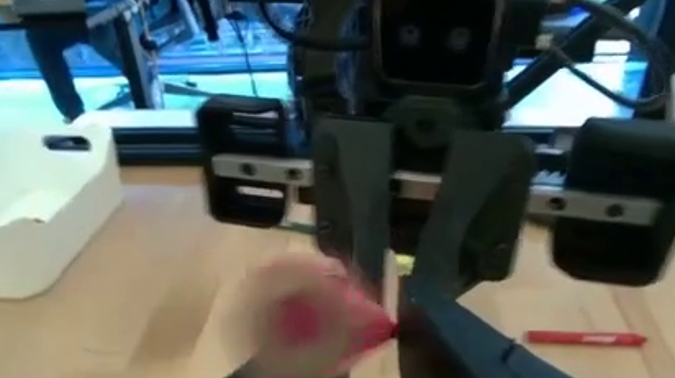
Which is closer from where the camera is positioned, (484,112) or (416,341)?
(416,341)

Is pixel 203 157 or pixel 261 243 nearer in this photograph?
pixel 203 157

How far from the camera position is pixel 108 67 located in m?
2.938

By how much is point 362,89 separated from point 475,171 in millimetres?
64

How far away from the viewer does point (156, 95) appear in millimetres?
2346

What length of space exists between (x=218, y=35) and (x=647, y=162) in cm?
310.3

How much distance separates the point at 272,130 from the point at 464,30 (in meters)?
0.086

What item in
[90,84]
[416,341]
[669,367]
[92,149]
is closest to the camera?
[416,341]

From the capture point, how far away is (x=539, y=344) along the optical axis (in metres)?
0.395

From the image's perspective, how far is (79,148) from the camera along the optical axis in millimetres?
591

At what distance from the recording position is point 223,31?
307.4cm

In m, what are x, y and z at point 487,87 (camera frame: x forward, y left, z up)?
(0.207, -0.058, 0.039)

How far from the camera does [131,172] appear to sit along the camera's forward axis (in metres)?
0.650

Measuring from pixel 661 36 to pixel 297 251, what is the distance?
1.396ft

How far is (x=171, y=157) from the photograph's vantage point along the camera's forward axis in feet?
2.170

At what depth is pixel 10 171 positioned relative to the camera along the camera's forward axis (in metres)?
0.578

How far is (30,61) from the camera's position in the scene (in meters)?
3.264

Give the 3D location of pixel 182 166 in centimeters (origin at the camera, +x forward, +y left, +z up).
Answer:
(66.2, 19.4, 2.8)

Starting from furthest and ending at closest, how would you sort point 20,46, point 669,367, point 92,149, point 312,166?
point 20,46 → point 92,149 → point 669,367 → point 312,166

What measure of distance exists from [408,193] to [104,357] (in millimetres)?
310

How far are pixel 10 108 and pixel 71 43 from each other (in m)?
0.981

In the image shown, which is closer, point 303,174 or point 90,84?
point 303,174

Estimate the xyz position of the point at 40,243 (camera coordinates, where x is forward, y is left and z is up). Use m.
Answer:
(0.448, 0.256, -0.047)
